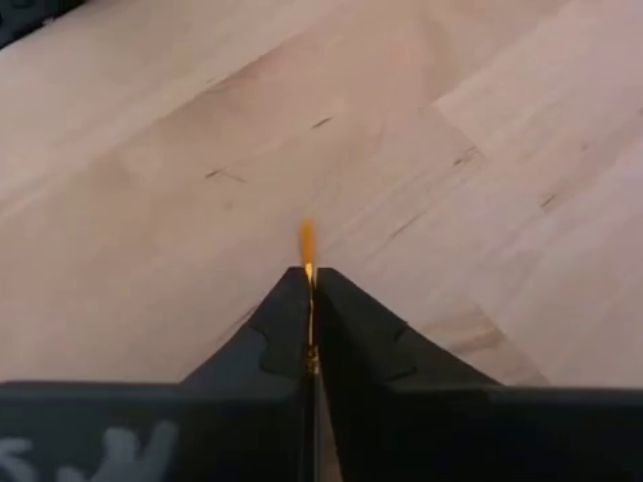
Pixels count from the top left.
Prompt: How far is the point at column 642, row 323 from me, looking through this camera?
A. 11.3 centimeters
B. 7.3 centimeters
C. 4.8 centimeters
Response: A

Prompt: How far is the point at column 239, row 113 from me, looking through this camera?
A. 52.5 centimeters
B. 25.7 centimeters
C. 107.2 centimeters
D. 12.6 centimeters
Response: D

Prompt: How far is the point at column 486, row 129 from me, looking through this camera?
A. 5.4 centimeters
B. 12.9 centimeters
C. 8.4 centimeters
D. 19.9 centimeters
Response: B

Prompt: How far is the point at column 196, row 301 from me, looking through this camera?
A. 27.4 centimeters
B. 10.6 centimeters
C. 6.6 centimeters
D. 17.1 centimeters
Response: B

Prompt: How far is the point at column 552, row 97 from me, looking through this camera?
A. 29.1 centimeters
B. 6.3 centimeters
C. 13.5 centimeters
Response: C

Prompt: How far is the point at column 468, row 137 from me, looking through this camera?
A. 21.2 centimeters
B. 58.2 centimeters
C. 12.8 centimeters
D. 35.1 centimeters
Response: C

